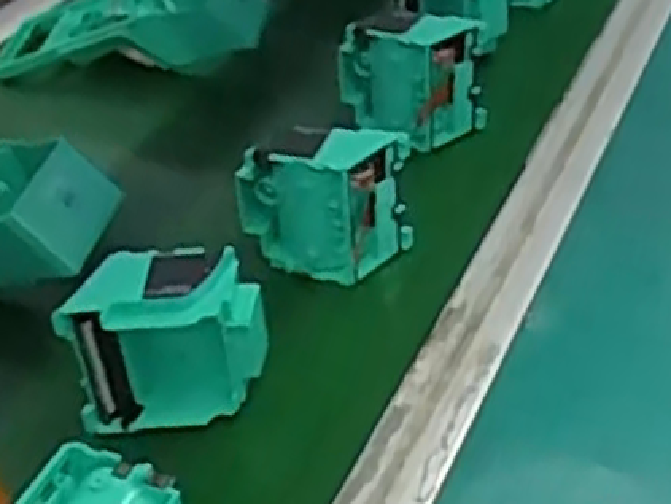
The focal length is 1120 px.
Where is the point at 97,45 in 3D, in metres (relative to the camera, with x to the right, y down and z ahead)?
(-0.161, -0.140, 0.755)

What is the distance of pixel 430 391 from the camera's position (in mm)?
502

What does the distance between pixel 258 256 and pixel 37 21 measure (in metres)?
0.331

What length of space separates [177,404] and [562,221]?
0.768 ft

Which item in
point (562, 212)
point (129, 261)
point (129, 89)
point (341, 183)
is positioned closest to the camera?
point (129, 261)

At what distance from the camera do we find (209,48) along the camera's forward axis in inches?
29.27

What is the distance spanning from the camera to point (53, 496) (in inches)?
16.97

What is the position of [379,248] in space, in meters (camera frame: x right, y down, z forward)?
(0.023, -0.002, 0.586)

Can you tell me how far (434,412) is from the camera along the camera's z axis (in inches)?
19.41

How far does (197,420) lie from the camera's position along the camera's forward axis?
1.655 feet

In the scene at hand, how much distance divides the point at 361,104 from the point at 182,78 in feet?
0.479

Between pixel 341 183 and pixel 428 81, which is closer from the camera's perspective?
pixel 341 183

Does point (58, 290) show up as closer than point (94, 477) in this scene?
No

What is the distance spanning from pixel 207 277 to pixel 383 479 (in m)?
0.111

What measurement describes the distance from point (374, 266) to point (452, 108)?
12.8 centimetres

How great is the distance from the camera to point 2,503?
1.410 feet

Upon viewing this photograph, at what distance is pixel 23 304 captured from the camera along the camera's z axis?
589 millimetres

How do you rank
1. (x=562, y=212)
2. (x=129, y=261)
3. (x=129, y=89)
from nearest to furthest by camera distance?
(x=129, y=261) → (x=562, y=212) → (x=129, y=89)

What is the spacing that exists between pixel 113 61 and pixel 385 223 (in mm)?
295

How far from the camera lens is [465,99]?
662 mm

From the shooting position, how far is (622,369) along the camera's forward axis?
2.466 ft

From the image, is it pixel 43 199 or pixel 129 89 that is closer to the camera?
pixel 43 199

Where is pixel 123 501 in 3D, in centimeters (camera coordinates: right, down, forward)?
(-8.0, 9.4, 42.7)
